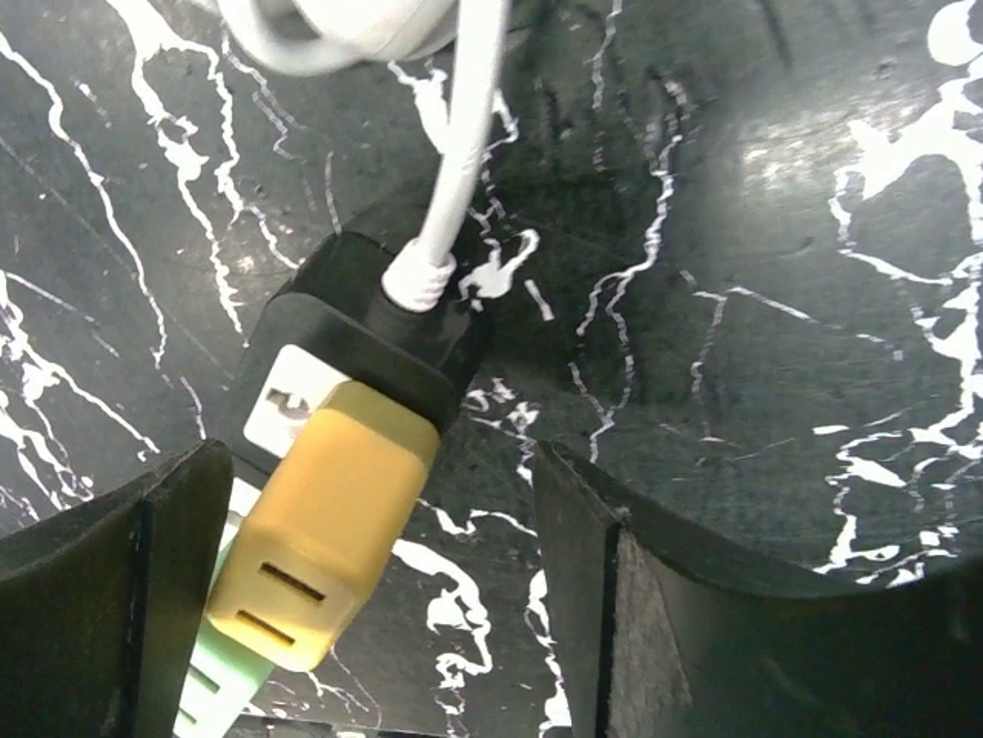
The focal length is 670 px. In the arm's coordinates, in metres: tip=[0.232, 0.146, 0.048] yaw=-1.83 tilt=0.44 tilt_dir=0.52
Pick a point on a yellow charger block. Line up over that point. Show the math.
Yellow charger block: pixel (323, 523)
Going straight down, the gripper lands at: (377, 454)
Offset right in the image: about 0.001 m
Offset up in the image: about 0.009 m (measured parallel to the ground, though from here the point appears below the landing spot)
Image right, in the arm's axes = (cos(yaw), sin(yaw)) = (cos(-1.83), sin(-1.83)) = (-0.256, -0.967)
Image up, in the arm's axes = (-sin(yaw), cos(yaw)) = (0.967, -0.256)
Move = offset right * image right + offset up * image up = 0.001 * (-0.256, -0.967) + 0.009 * (0.967, -0.256) = (0.008, -0.003) m
Target = tip + move = (0.232, 0.146) + (0.008, -0.003) = (0.240, 0.143) m
Distance to move = sqrt(0.008^2 + (-0.003)^2) = 0.009 m
Lined up before the move (within 0.02 m)? 0.009 < 0.02, so yes
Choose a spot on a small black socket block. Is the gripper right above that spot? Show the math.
Small black socket block: pixel (409, 352)
Going straight down, the gripper lands at: (377, 454)
Offset right in the image: about 0.006 m
Offset up in the image: about 0.025 m
Image right, in the arm's axes = (cos(yaw), sin(yaw)) = (cos(-1.83), sin(-1.83)) = (-0.256, -0.967)
Image up, in the arm's axes = (-sin(yaw), cos(yaw)) = (0.967, -0.256)
Move = offset right * image right + offset up * image up = 0.006 * (-0.256, -0.967) + 0.025 * (0.967, -0.256) = (0.023, -0.012) m
Target = tip + move = (0.232, 0.146) + (0.023, -0.012) = (0.255, 0.134) m
Distance to move = sqrt(0.023^2 + (-0.012)^2) = 0.026 m
Lined up (within 0.02 m)? 0.026 >= 0.02, so no
